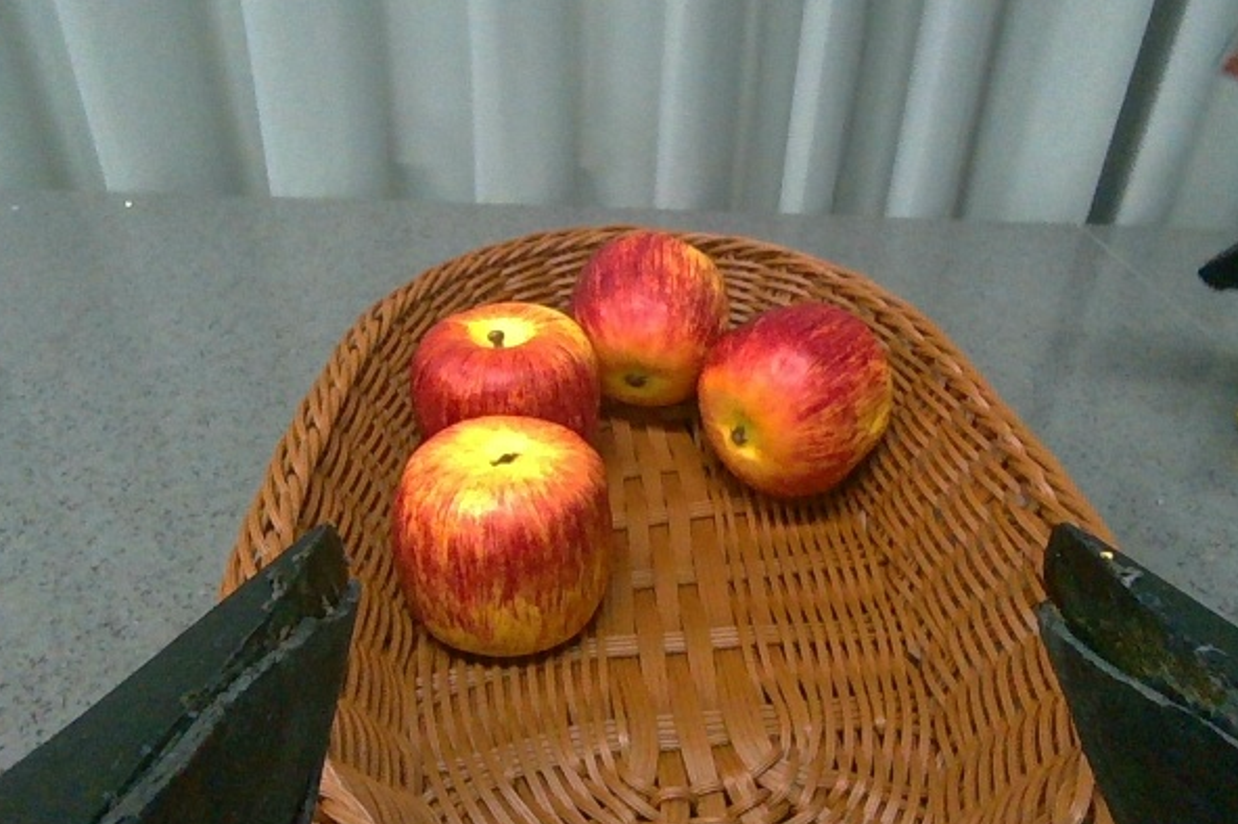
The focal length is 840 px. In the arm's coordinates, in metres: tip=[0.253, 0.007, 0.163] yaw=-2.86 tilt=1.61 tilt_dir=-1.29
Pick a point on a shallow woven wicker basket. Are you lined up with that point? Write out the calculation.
Shallow woven wicker basket: pixel (808, 674)
Where the gripper would land, going straight down: below the image
Offset right in the image ≈ 0.056 m
Offset up in the image ≈ 0.101 m
Image right, in the arm's axes = (cos(yaw), sin(yaw)) = (cos(-2.86), sin(-2.86)) = (-0.961, -0.278)
Image up, in the arm's axes = (-sin(yaw), cos(yaw)) = (0.278, -0.961)
Move = offset right * image right + offset up * image up = 0.056 * (-0.961, -0.278) + 0.101 * (0.278, -0.961) = (-0.026, -0.113) m
Goal = tip + move = (0.253, 0.007) + (-0.026, -0.113) = (0.227, -0.106) m
Length of the move = sqrt((-0.026)^2 + (-0.113)^2) = 0.116 m
Lined up (within 0.02 m)? 0.116 >= 0.02, so no
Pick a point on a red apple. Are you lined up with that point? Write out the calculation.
Red apple: pixel (651, 295)
Where the gripper would land, going straight down: below the image
Offset right in the image ≈ 0.012 m
Offset up in the image ≈ 0.236 m
Image right, in the arm's axes = (cos(yaw), sin(yaw)) = (cos(-2.86), sin(-2.86)) = (-0.961, -0.278)
Image up, in the arm's axes = (-sin(yaw), cos(yaw)) = (0.278, -0.961)
Move = offset right * image right + offset up * image up = 0.012 * (-0.961, -0.278) + 0.236 * (0.278, -0.961) = (0.054, -0.230) m
Goal = tip + move = (0.253, 0.007) + (0.054, -0.230) = (0.307, -0.223) m
Length of the move = sqrt(0.054^2 + (-0.230)^2) = 0.236 m
Lined up (within 0.02 m)? 0.236 >= 0.02, so no
